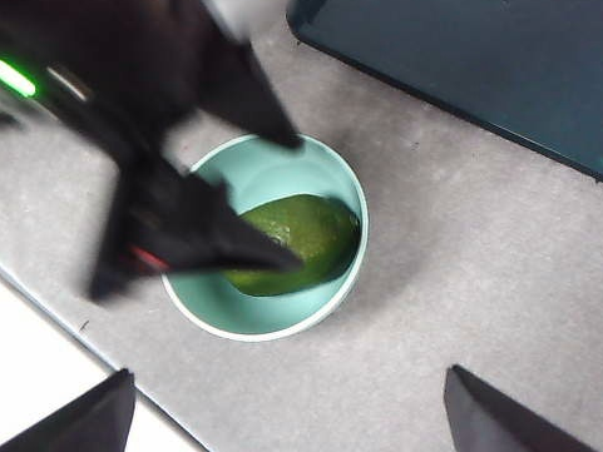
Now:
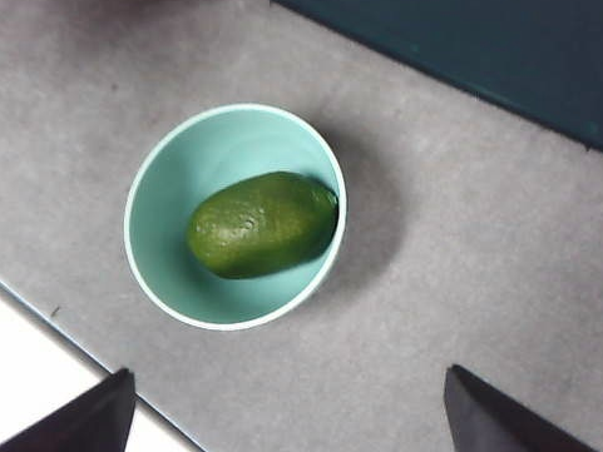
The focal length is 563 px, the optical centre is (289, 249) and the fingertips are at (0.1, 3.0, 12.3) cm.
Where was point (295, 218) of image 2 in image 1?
[319, 237]
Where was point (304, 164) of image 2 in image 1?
[328, 188]
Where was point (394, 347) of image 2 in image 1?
[410, 366]
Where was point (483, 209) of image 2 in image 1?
[497, 236]
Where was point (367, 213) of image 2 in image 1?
[386, 237]
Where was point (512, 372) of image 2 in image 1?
[525, 392]
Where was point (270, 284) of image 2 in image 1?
[291, 301]
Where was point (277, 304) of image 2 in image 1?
[298, 319]
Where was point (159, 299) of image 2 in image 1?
[185, 308]
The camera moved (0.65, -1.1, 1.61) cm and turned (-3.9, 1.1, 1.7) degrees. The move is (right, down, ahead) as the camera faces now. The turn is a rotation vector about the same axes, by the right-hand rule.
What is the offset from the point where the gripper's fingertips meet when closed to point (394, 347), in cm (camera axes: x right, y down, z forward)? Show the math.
Same point in image 1: (410, 366)
Lens distortion: small
With the camera's turn undone = (410, 366) rotated by (3.9, -1.1, -1.7) degrees = (400, 323)
Disparity in y = 323 - 347 = -24 px
Pixels from centre = 323 - 249 = 74 px
Depth = (focal length * move down - pixels from centre * move ahead) / disparity = (563 * (-1.1) - 74 * 1.61) / (-24) = (-619.3 - 119.14) / (-24) = -738.44 / (-24) = 30.8 cm
Right of the camera = (x - centre x) * depth / focal length = (394 - 289) * 30.8 / 563 = 5.7 cm
Down from the camera = (y - centre y) * depth / focal length = (347 - 249) * 30.8 / 563 = 5.4 cm
Offset = (right, down, depth) - fingertips = (5.7, 5.4, 30.8) - (0.1, 3.0, 12.3) = (5.6, 2.4, 18.5) cm
If I closed now, would that point be between the fingertips? no
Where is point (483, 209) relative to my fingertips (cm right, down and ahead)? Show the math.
Same point in image 1: (497, 236)
Lens distortion: small
With the camera's turn undone = (497, 236) rotated by (3.9, -1.1, -1.7) degrees = (485, 192)
Disparity in y = 192 - 209 = -17 px
Pixels from centre = 192 - 249 = -57 px
Depth = (focal length * move down - pixels from centre * move ahead) / disparity = (563 * (-1.1) - (-57) * 1.61) / (-17) = (-619.3 - (-91.77)) / (-17) = -527.53 / (-17) = 31.0 cm
Right of the camera = (x - centre x) * depth / focal length = (483 - 289) * 31.0 / 563 = 10.7 cm
Down from the camera = (y - centre y) * depth / focal length = (209 - 249) * 31.0 / 563 = -2.2 cm
Offset = (right, down, depth) - fingertips = (10.7, -2.2, 31.0) - (0.1, 3.0, 12.3) = (10.6, -5.2, 18.7) cm
If I closed now, would that point be between the fingertips? no
